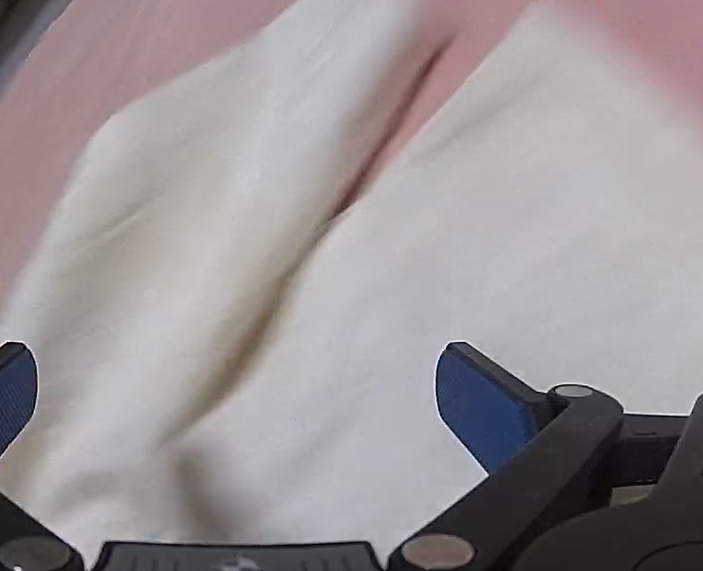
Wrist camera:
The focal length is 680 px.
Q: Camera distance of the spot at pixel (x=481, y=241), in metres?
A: 0.211 m
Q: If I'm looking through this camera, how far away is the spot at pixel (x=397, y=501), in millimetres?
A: 196 mm
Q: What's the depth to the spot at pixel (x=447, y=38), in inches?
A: 10.7 in
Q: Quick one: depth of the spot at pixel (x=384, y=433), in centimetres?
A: 20.7 cm
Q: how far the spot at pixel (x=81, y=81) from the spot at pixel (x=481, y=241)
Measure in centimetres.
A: 44.9 cm
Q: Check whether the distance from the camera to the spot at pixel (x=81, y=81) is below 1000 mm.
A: yes
